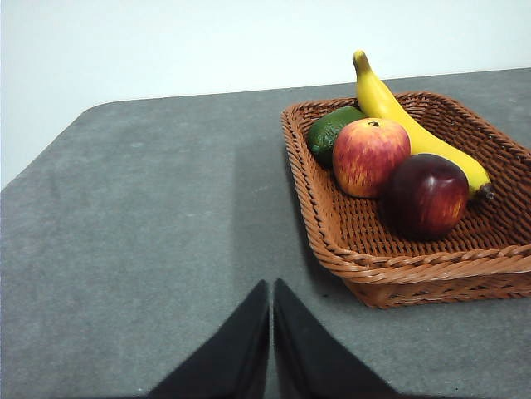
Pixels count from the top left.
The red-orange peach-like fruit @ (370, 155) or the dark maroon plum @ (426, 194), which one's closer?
The dark maroon plum.
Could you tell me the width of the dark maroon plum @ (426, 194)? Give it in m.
About 0.059 m.
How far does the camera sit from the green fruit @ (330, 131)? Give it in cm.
About 38.5 cm.
